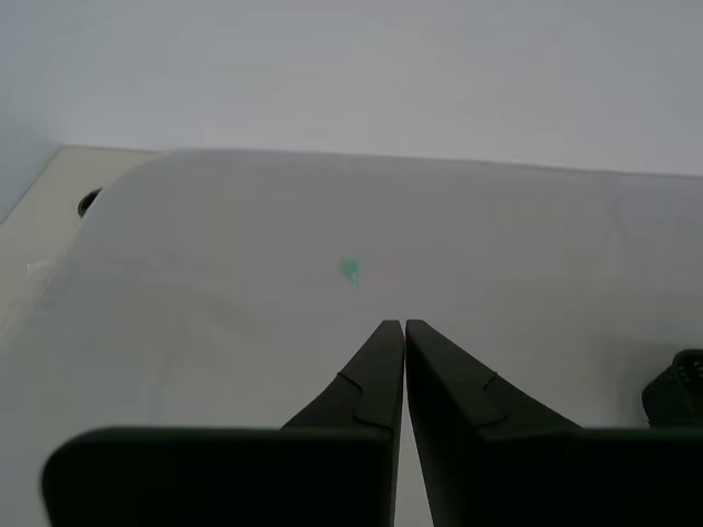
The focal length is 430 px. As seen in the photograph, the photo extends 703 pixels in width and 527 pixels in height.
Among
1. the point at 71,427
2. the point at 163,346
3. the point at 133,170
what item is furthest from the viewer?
the point at 133,170

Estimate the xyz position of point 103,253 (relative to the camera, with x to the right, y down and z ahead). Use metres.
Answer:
(-0.285, -0.016, 0.477)

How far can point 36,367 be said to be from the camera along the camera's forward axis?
0.388 metres

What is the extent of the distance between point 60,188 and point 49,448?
352mm

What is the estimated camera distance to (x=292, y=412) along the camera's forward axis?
1.215 feet

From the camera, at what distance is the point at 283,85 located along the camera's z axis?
1.679ft

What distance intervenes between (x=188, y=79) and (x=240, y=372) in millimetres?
351

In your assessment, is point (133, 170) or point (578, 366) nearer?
point (578, 366)

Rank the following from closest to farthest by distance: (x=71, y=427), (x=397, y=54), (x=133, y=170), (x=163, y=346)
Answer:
(x=71, y=427), (x=163, y=346), (x=397, y=54), (x=133, y=170)

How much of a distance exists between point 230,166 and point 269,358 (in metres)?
0.297

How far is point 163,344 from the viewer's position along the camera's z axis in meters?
0.408

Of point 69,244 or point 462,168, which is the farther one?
point 462,168

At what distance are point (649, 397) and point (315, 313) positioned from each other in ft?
1.033

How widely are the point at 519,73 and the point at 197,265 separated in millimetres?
419

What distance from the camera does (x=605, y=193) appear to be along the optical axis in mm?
576

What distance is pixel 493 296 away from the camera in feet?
1.500

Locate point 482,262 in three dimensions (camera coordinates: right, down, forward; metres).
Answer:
(0.138, -0.005, 0.487)

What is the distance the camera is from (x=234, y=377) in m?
0.389

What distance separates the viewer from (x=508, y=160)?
1.904 feet

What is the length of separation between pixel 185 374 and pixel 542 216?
1.463 ft

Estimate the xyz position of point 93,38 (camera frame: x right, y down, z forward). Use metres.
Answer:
(-0.293, -0.252, 0.471)

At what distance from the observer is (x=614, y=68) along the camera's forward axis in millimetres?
477

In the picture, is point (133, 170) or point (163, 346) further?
point (133, 170)
